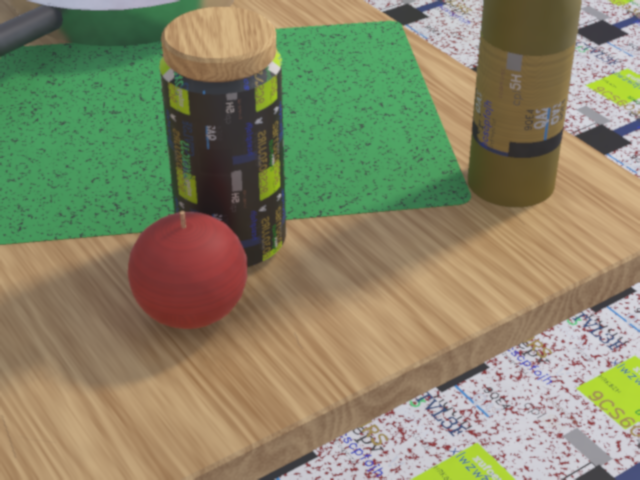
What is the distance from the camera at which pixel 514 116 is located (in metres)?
0.741

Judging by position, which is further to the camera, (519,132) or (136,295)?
(519,132)

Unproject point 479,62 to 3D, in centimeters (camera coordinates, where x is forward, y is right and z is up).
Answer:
(74.6, 10.1, 11.3)

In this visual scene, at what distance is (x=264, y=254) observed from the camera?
0.728m

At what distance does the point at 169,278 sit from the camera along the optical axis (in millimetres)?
651

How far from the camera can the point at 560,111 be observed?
2.459ft

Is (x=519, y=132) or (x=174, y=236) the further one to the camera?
(x=519, y=132)

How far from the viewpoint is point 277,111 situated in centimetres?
68.0

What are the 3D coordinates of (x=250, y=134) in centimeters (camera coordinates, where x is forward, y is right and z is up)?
(66.9, -4.0, 6.0)

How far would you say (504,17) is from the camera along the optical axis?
0.706m

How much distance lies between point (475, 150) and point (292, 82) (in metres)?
0.193

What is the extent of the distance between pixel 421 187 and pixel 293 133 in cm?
11.2

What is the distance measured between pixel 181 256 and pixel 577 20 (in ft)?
0.924

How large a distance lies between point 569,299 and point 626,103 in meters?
1.783

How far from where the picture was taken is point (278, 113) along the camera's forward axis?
26.86 inches

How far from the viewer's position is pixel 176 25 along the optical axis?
0.669 meters

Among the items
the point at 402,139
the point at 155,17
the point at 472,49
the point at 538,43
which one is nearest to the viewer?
the point at 538,43
